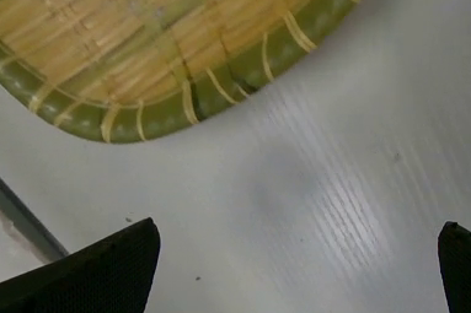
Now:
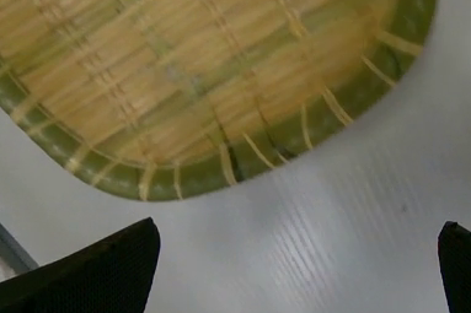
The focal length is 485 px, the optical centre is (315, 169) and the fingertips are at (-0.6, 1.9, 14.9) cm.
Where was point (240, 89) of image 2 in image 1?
[204, 20]
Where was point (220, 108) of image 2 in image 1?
[184, 42]
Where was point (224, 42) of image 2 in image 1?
out of view
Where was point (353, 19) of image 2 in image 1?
out of view
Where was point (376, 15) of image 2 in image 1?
out of view
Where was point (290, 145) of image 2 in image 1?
[251, 78]
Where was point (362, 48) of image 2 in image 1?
out of view
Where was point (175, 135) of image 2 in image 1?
[139, 73]
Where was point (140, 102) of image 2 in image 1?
[104, 39]
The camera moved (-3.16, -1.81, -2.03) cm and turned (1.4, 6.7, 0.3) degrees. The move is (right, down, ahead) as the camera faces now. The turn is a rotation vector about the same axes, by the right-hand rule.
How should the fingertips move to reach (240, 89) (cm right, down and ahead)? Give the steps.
Match in image 1: (204, 20)
Lens distortion: small
Corrected for the turn = (204, 20) rotated by (-1.4, -6.7, -0.3) degrees = (143, 29)
Shift in x = 143 - 240 = -97 px
Pixels from centre = 143 - 315 = -172 px
Depth = (focal length × move right - pixels from centre × move ahead) / shift = (485 × (-3.16) - (-172) × (-2.03)) / (-97) = (-1532.6 - 349.16) / (-97) = -1881.76 / (-97) = 19.4 cm
Right of the camera = (x - centre x) × depth / focal length = (240 - 315) × 19.4 / 485 = -3.0 cm
Down from the camera = (y - centre y) × depth / focal length = (89 - 169) × 19.4 / 485 = -3.2 cm
Offset = (right, down, depth) - fingertips = (-3.0, -3.2, 19.4) - (-0.6, 1.9, 14.9) = (-2.4, -5.1, 4.5) cm
If I closed now, would that point be between the fingertips? no
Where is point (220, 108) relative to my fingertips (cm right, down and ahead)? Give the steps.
Match in image 1: (184, 42)
Lens distortion: small
Corrected for the turn = (184, 42) rotated by (-1.4, -6.7, -0.3) degrees = (121, 51)
Shift in x = 121 - 220 = -99 px
Pixels from centre = 121 - 315 = -194 px
Depth = (focal length × move right - pixels from centre × move ahead) / shift = (485 × (-3.16) - (-194) × (-2.03)) / (-99) = (-1532.6 - 393.82) / (-99) = -1926.42 / (-99) = 19.5 cm
Right of the camera = (x - centre x) × depth / focal length = (220 - 315) × 19.5 / 485 = -3.8 cm
Down from the camera = (y - centre y) × depth / focal length = (108 - 169) × 19.5 / 485 = -2.5 cm
Offset = (right, down, depth) - fingertips = (-3.8, -2.5, 19.5) - (-0.6, 1.9, 14.9) = (-3.2, -4.4, 4.6) cm
If I closed now, would that point be between the fingertips? no
